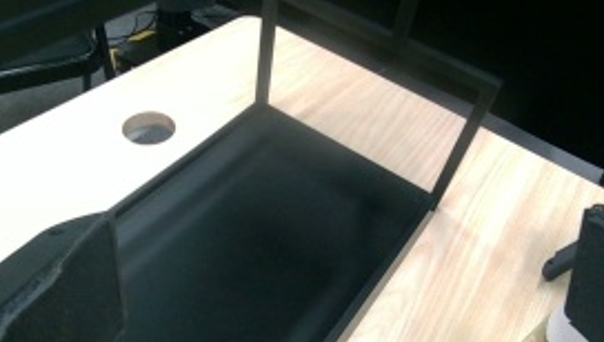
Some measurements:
Which sits in front relative to the camera, the spot at 65,154 or the spot at 354,76?
=> spot at 65,154
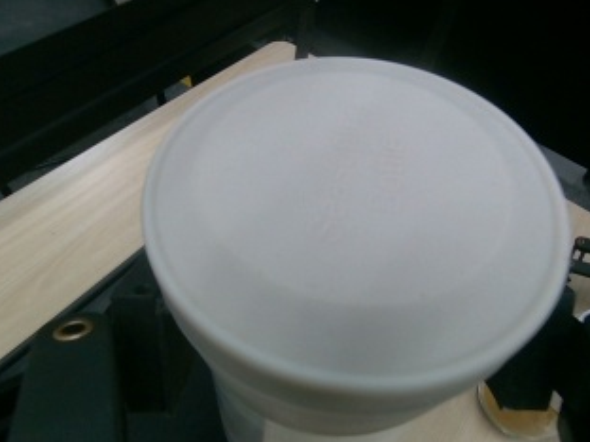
Which sits in front relative to the camera, the spot at 373,142 or the spot at 4,19?
=> spot at 373,142
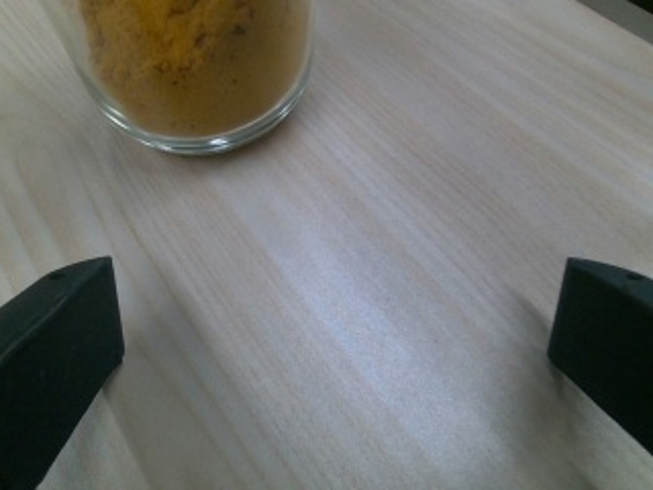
Which sits in front relative to the camera, the spot at 623,86 or the spot at 517,264?
=> spot at 517,264
